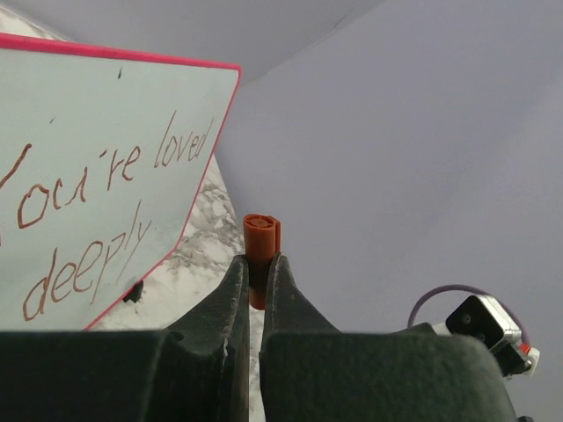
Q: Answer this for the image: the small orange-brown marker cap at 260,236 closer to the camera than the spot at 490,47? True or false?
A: True.
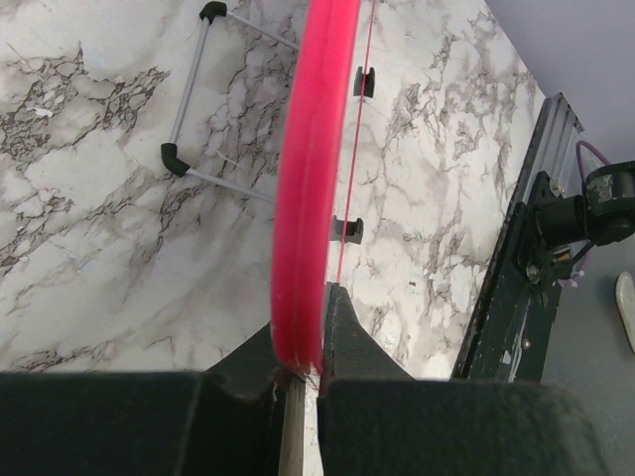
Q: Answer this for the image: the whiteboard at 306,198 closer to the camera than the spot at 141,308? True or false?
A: True.
